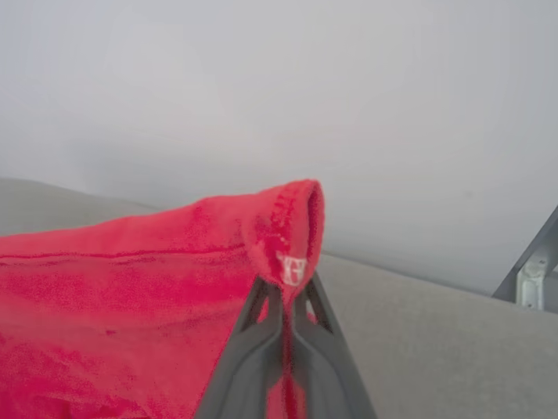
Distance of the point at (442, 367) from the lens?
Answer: approx. 33.6 centimeters
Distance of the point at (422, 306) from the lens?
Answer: approx. 37.9 centimeters
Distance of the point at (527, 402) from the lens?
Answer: approx. 31.3 centimeters
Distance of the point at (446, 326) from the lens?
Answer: approx. 36.2 centimeters
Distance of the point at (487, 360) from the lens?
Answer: approx. 33.8 centimeters
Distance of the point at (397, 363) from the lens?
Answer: approx. 34.1 centimeters
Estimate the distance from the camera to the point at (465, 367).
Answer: approx. 33.5 centimeters
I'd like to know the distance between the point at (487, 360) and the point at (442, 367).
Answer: approx. 4.2 centimeters
